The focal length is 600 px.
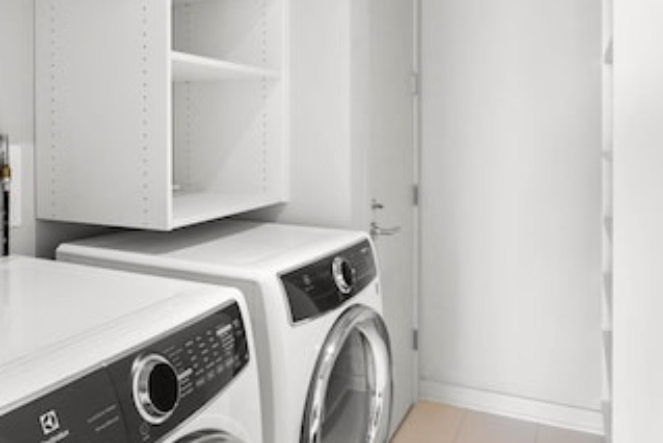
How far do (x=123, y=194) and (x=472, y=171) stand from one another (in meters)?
1.90

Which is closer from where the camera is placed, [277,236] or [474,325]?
[277,236]

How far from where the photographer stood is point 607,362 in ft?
7.55

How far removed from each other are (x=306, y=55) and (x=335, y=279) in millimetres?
848

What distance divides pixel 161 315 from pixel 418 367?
7.50 ft

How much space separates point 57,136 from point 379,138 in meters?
1.24

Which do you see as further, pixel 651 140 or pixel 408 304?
pixel 408 304

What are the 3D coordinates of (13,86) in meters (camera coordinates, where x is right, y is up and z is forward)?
(-0.86, 0.36, 1.52)

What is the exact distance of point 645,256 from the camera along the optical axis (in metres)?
1.91

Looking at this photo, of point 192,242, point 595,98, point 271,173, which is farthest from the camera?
point 595,98

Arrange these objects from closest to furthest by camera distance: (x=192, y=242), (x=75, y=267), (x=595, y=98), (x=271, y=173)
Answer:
(x=75, y=267) < (x=192, y=242) < (x=271, y=173) < (x=595, y=98)

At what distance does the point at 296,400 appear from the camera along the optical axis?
4.47ft

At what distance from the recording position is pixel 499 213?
9.72ft

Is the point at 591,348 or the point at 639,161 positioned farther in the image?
the point at 591,348

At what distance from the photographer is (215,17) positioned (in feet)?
6.72

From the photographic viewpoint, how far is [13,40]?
151 centimetres

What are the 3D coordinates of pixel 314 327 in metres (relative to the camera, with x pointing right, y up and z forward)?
(-0.05, -0.24, 1.45)

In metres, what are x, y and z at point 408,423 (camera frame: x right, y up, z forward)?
(0.33, -0.89, 2.93)

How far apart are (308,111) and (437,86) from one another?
1.15 meters

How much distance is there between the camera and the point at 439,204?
3.06m

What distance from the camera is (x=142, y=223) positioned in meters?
1.51

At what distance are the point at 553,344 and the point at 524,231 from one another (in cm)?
51

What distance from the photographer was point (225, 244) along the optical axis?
1.67 m
